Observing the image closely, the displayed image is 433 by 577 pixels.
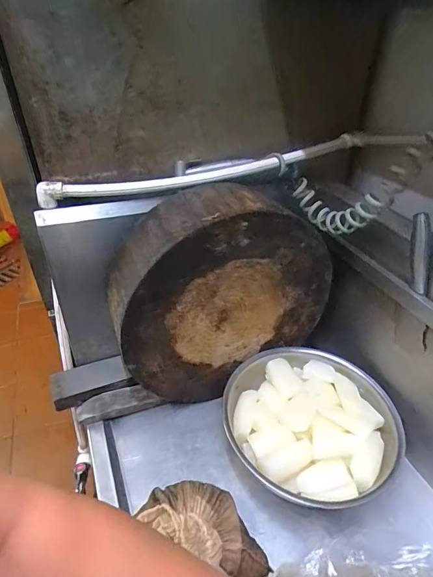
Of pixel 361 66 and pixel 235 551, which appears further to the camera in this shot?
pixel 361 66

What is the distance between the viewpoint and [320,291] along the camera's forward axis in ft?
2.478

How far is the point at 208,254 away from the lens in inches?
22.72

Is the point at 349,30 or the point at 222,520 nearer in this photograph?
the point at 222,520

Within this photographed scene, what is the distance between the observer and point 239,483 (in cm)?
65.9

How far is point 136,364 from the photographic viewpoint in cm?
64.1

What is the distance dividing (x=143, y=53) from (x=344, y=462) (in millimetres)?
745

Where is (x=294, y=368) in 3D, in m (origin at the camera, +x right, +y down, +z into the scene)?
(0.170, 0.174, 0.784)

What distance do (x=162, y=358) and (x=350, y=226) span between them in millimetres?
420

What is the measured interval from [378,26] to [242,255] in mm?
526

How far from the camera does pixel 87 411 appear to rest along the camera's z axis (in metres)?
0.733

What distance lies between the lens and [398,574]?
0.407 m

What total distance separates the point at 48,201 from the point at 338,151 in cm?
57.3

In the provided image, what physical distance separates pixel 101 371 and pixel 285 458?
0.419 metres

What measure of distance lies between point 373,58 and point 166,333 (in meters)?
0.697

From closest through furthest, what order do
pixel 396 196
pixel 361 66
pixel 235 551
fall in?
pixel 235 551
pixel 396 196
pixel 361 66

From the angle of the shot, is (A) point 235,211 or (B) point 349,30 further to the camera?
(B) point 349,30

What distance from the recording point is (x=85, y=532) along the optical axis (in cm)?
28.5

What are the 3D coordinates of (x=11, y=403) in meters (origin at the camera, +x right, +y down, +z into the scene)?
(-1.079, 0.607, 1.901)

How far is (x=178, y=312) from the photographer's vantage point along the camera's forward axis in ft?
2.050

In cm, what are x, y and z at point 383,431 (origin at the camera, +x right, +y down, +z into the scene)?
(31.2, 26.6, 67.4)

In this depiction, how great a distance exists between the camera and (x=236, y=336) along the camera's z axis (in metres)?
0.735

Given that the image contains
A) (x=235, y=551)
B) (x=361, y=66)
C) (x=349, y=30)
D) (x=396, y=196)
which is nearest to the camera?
(x=235, y=551)
